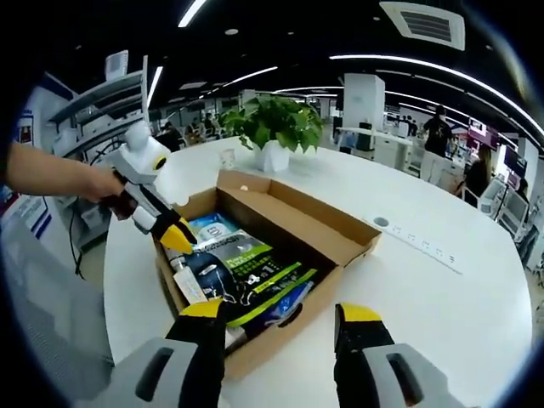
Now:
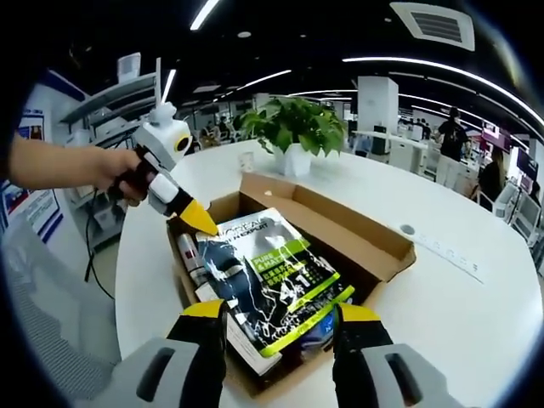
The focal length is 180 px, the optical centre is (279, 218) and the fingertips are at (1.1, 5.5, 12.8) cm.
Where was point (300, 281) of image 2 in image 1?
[265, 270]
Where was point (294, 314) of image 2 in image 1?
[259, 294]
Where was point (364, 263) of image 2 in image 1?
[325, 250]
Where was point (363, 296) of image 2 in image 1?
[320, 277]
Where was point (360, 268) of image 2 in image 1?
[321, 254]
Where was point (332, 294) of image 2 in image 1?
[296, 276]
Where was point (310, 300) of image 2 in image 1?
[275, 282]
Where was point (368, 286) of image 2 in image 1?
[325, 269]
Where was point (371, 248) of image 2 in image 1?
[339, 238]
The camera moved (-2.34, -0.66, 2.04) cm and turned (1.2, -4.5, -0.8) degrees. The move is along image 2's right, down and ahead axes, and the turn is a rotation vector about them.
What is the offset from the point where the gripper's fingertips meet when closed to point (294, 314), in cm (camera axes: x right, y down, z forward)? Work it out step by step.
Same point in image 1: (259, 294)
Lens distortion: too large to triangulate
Estimated depth ≈ 14.7 cm
Right of the camera ≈ 1.4 cm
Down from the camera ≈ 8.6 cm
From the fingertips = (right, down, depth) − fingertips = (1.4, 8.6, 14.7) − (1.1, 5.5, 12.8) = (0.3, 3.1, 1.9) cm
Between the fingers? no
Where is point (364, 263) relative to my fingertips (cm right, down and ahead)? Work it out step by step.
Same point in image 1: (325, 250)
Lens distortion: too large to triangulate
Estimated depth ≈ 17.6 cm
Right of the camera ≈ 9.2 cm
Down from the camera ≈ 4.8 cm
From the fingertips = (right, down, depth) − fingertips = (9.2, 4.8, 17.6) − (1.1, 5.5, 12.8) = (8.1, -0.7, 4.8) cm
Between the fingers? no
